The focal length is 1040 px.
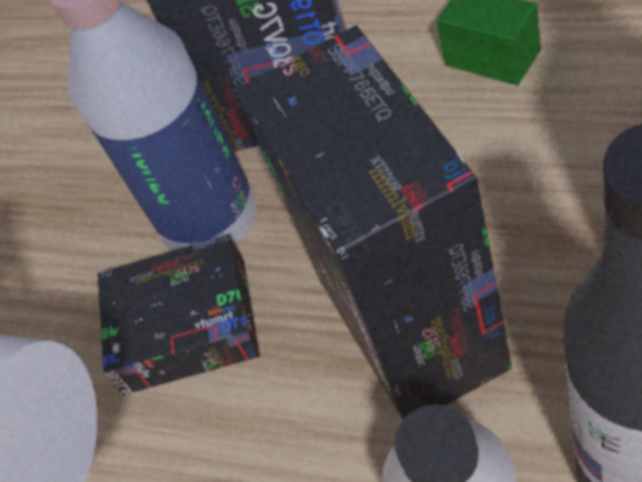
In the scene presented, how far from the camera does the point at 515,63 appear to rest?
1.986 ft

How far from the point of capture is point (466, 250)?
0.426 metres

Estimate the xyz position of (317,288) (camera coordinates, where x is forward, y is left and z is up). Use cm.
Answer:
(57.5, 0.2, -2.6)

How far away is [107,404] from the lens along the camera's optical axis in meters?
0.565

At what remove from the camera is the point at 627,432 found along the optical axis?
0.374m

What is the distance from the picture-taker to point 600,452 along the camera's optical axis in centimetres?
40.4

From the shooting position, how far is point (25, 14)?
2.535 ft

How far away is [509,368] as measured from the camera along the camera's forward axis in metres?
0.518

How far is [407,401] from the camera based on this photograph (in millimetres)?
496
